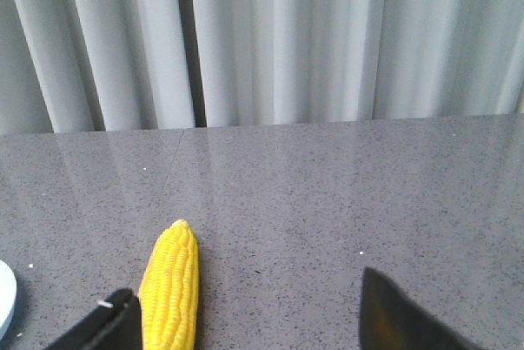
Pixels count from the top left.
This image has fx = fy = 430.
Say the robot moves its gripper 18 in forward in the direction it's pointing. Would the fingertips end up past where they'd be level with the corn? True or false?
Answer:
true
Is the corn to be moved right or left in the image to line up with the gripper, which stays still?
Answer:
right
